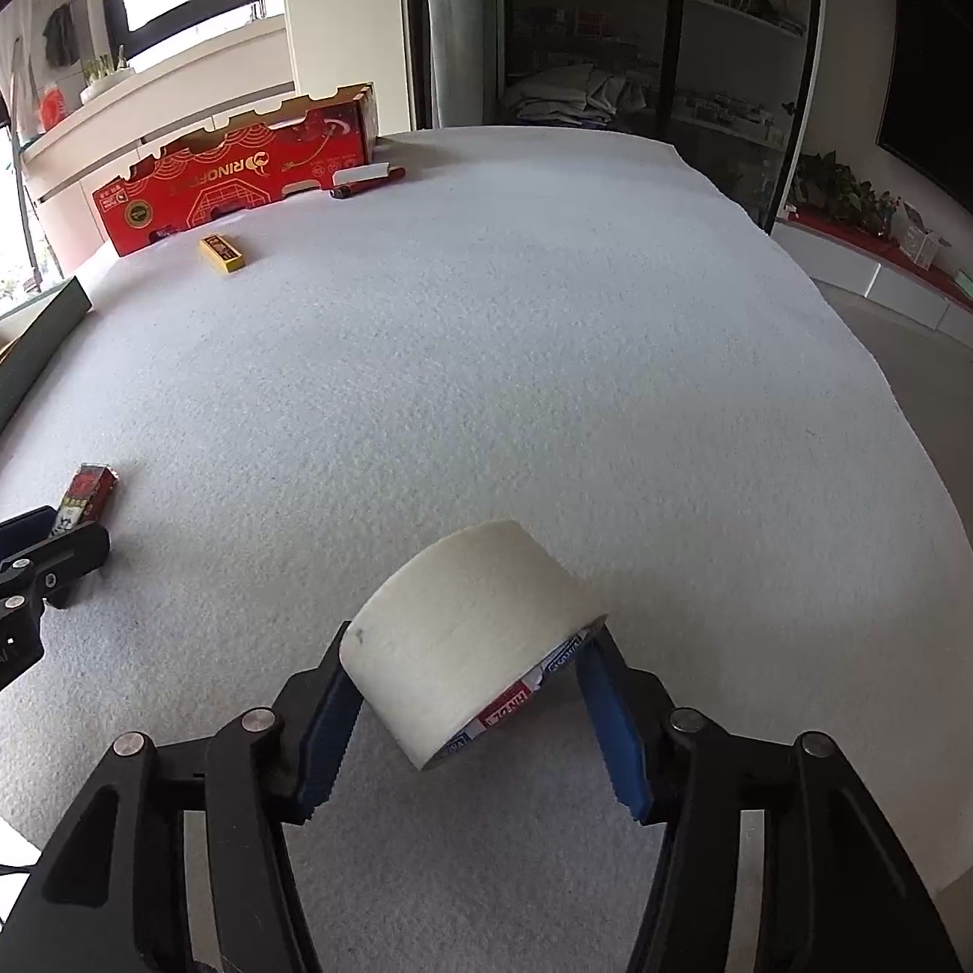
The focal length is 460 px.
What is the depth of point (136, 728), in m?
0.11
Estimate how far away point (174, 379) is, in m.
0.20
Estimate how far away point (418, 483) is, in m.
0.15
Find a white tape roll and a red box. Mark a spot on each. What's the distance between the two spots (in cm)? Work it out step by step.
White tape roll: at (453, 643), depth ≈ 8.1 cm
Red box: at (258, 160), depth ≈ 29.5 cm
Offset in the image plane ≈ 39.4 cm
Depth offset = 29.5 - 8.1 = 21.4 cm
Distance = sqrt(offset in the image plane^2 + depth offset^2) = sqrt(39.4^2 + 21.4^2) = 44.8 cm
